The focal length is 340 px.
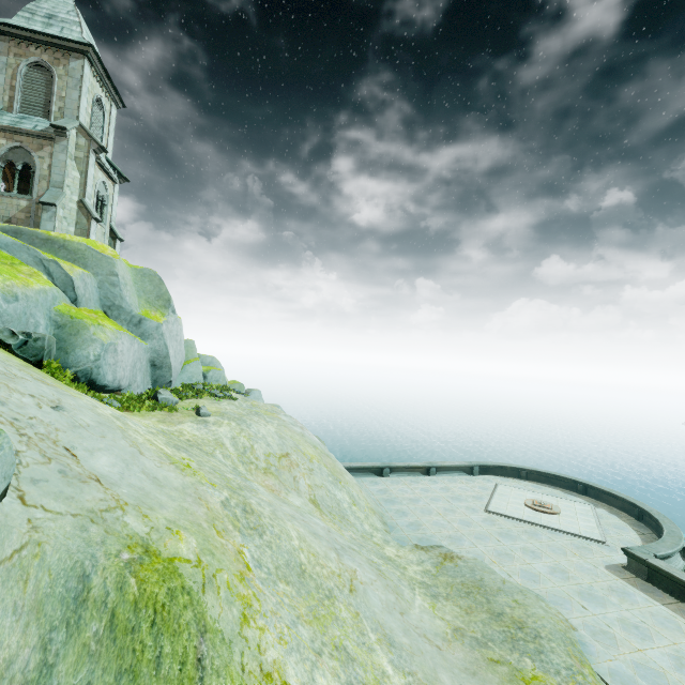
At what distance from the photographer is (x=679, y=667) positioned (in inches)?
398

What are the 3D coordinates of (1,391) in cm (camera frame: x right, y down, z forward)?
(-624, 89, 627)

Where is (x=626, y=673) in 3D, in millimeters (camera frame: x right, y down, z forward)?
(7940, 9256, 9570)

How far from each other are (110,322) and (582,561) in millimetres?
23757

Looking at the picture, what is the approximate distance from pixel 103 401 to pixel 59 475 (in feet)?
28.1

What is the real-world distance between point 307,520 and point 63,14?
114 feet

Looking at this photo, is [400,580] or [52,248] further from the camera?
[52,248]

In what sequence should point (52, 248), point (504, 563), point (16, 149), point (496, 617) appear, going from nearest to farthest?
point (496, 617) → point (504, 563) → point (52, 248) → point (16, 149)

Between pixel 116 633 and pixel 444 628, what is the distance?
31.3ft

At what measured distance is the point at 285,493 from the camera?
1323 cm

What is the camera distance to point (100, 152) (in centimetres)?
2298

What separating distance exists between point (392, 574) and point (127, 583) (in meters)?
9.80

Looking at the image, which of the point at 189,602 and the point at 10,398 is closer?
the point at 189,602

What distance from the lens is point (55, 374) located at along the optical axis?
1000cm

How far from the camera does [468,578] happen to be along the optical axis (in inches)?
509

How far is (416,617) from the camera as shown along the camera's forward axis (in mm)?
10203

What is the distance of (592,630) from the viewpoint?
11.3m

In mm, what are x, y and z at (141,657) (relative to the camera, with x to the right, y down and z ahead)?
(-2552, 4008, 4355)

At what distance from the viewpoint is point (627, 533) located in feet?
60.7

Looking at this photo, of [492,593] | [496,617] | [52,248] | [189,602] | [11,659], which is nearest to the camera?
[11,659]

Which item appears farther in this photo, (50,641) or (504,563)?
(504,563)

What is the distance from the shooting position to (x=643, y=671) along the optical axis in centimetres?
988

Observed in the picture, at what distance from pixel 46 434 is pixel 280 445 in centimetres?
1039
